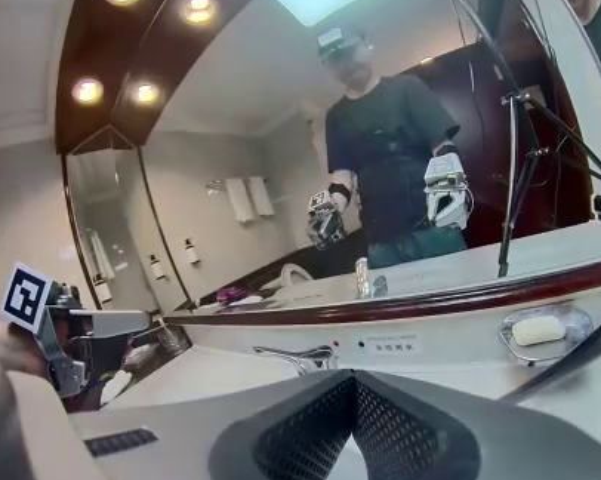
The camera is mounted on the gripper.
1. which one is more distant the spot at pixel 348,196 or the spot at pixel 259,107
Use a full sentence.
From the camera's viewpoint, the farther of the spot at pixel 348,196 and the spot at pixel 259,107 is the spot at pixel 259,107.
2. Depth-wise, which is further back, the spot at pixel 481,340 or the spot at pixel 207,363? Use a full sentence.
Out of the spot at pixel 481,340 and the spot at pixel 207,363, the one further from the camera is the spot at pixel 207,363.
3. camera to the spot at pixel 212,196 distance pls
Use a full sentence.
The distance between the lens and the spot at pixel 212,196 is 1.727 metres.
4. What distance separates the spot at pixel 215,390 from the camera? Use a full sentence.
Looking through the camera, the spot at pixel 215,390 is about 0.478 metres away.
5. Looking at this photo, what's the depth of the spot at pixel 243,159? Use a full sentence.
In camera coordinates, the spot at pixel 243,159 has a depth of 2.019 metres.
